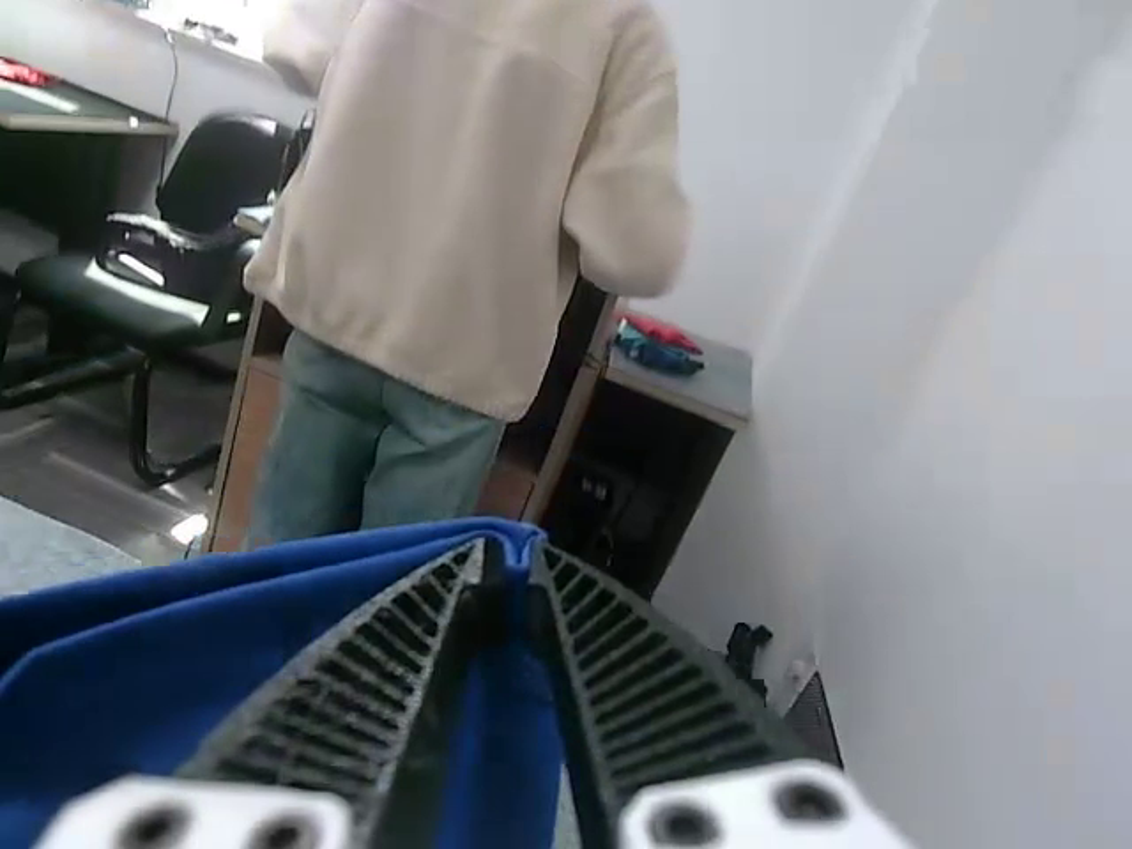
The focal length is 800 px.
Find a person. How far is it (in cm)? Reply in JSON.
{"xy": [462, 213], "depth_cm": 97.7}
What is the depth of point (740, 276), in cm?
201.6
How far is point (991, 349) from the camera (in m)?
1.089
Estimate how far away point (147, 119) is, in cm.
223.6
